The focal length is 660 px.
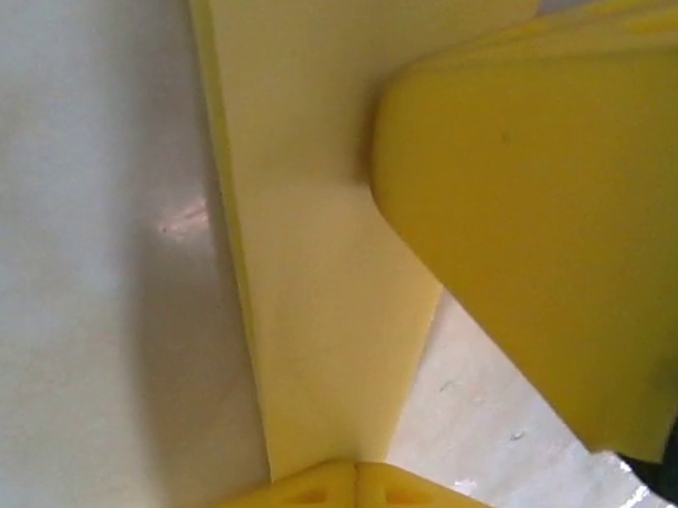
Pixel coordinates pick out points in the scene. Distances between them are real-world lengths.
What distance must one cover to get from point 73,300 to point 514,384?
8.1 centimetres

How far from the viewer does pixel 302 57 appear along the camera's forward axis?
6.2 centimetres

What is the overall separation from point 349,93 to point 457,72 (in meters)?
0.01

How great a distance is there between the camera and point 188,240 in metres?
0.06

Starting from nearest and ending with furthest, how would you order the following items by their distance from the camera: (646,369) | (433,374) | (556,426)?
1. (646,369)
2. (433,374)
3. (556,426)

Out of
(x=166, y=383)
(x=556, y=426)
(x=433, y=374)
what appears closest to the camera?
(x=166, y=383)

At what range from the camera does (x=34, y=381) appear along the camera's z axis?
59 mm

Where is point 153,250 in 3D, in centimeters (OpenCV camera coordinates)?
(-1.7, 0.0, 6.1)

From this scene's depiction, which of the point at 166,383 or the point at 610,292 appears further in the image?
the point at 166,383

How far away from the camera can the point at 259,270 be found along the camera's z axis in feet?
0.22

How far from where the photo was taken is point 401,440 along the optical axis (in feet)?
0.33

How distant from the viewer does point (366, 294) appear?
8.0cm

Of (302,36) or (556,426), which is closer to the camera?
(302,36)

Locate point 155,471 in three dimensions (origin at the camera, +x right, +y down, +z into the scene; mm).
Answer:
(-20, 24, 72)

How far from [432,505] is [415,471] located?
2.9cm

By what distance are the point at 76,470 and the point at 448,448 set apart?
0.208 ft

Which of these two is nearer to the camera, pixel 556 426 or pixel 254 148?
pixel 254 148

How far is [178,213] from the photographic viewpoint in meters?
0.06

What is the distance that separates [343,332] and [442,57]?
34 mm

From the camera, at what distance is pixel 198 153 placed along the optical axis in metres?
0.06

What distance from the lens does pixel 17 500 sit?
0.205 ft

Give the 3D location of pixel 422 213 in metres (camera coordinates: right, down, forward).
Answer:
(0.008, -0.004, 0.064)
